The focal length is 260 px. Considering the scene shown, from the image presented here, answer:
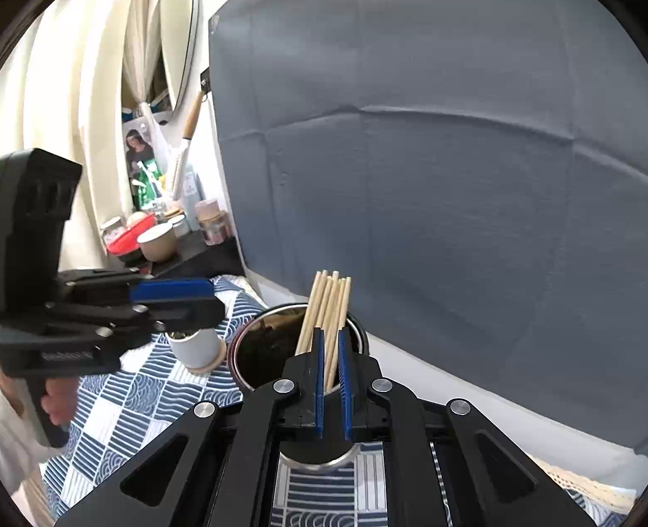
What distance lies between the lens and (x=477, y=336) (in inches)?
9.62

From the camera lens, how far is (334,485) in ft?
0.65

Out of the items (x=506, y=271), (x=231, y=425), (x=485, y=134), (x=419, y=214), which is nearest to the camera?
(x=231, y=425)

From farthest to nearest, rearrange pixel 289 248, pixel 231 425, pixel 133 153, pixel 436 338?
pixel 133 153 → pixel 289 248 → pixel 436 338 → pixel 231 425

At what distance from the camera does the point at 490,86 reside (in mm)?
135

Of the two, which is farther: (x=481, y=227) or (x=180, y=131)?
(x=180, y=131)

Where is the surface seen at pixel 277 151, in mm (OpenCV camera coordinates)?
(-69, -168, 355)

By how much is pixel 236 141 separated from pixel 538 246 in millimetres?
486

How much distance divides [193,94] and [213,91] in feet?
0.43

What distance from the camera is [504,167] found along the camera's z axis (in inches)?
6.34

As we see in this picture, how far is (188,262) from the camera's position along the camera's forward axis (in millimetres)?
530

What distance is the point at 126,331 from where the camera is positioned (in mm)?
88

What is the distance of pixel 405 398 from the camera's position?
0.07m

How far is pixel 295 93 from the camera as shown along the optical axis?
0.28 meters

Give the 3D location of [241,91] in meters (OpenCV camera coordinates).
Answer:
(-0.142, -0.297, 0.352)

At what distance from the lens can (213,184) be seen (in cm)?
57.9

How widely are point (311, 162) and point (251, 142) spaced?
154 millimetres

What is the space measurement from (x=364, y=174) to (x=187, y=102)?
22.82 inches

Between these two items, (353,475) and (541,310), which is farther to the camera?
(353,475)

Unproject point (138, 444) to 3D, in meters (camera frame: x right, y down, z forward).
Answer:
(-0.259, 0.248, 0.215)

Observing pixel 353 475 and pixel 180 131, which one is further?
pixel 180 131

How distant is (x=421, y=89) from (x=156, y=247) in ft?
1.93

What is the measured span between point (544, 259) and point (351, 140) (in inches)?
9.02
